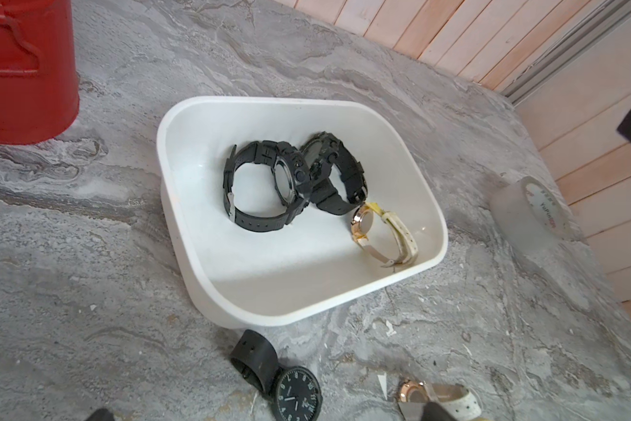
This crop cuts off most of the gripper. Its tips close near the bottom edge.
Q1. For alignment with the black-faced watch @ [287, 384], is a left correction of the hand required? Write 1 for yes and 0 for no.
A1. 0

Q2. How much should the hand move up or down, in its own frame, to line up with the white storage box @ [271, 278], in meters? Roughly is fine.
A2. down by 0.06 meters

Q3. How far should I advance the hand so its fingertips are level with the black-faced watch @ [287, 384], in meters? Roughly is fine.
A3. 0.10 meters

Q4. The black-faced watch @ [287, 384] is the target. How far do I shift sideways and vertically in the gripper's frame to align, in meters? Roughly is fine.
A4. right by 0.01 meters, down by 0.11 meters

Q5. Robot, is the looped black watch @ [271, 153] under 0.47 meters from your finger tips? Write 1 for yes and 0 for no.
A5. 1

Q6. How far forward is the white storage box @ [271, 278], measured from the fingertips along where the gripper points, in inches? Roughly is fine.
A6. 6 inches

